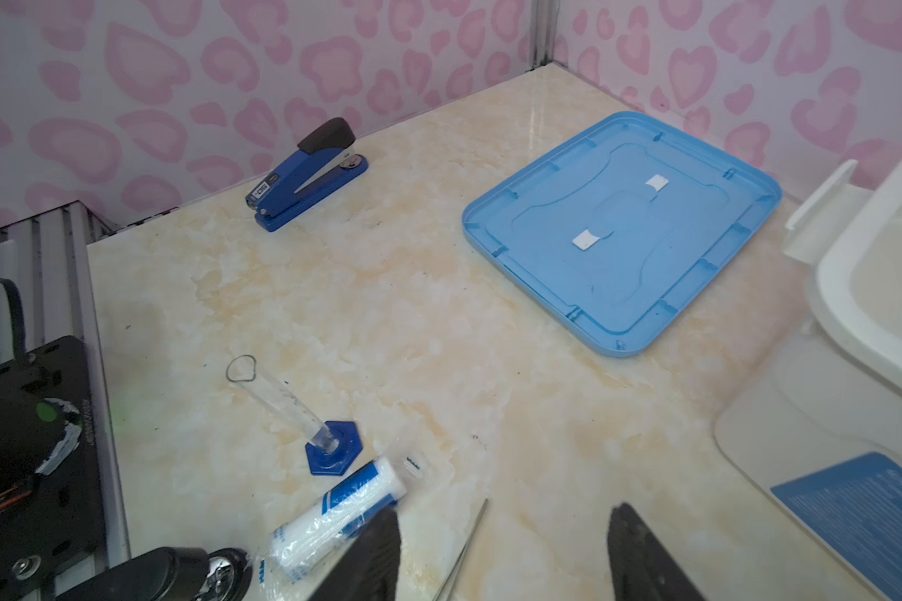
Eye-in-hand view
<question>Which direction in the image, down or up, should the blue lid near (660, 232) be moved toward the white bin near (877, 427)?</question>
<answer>down</answer>
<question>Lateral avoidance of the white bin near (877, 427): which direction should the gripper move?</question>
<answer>left</answer>
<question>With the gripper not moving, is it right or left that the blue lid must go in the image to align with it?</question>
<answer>left</answer>
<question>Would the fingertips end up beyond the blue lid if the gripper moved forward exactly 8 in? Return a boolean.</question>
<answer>false</answer>
